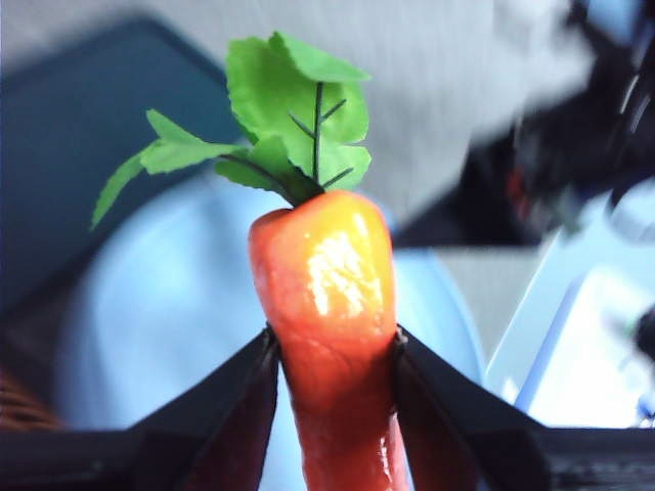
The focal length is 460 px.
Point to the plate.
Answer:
(153, 308)

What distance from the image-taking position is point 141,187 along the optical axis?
13.38 inches

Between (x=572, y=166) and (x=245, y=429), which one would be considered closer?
(x=245, y=429)

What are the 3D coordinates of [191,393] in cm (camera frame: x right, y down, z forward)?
(-2.8, 2.9, 9.2)

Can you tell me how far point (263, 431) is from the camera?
10.9 centimetres

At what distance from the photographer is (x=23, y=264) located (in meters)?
0.291

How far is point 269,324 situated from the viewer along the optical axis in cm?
12.4

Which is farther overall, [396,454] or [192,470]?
[396,454]

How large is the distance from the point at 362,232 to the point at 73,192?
0.285 m

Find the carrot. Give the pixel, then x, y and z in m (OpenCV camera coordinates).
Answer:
(329, 297), at (-0.001, 0.012, 0.109)

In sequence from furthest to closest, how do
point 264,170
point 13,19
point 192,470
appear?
point 13,19, point 264,170, point 192,470

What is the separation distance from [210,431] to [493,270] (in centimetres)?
36.3

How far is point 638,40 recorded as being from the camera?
0.210 m

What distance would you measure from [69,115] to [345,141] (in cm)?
30.1

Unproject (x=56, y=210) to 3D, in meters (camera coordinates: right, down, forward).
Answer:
(-0.187, -0.024, 0.315)

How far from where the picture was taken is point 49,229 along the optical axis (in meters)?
0.307

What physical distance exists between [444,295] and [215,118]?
239mm

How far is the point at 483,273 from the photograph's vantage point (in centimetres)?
40.1

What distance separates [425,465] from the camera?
0.098 meters
